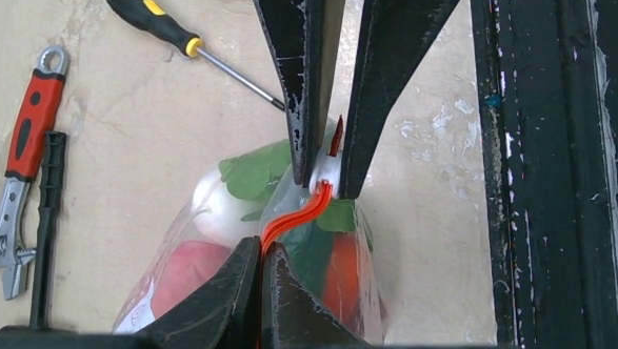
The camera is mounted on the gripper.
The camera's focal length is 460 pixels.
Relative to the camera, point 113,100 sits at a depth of 41.5 cm.
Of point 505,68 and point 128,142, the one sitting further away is point 128,142.
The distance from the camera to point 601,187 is 31.3 cm.
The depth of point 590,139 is 31.8 cm.
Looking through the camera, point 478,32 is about 34.8 cm away.
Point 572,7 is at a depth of 32.9 cm.
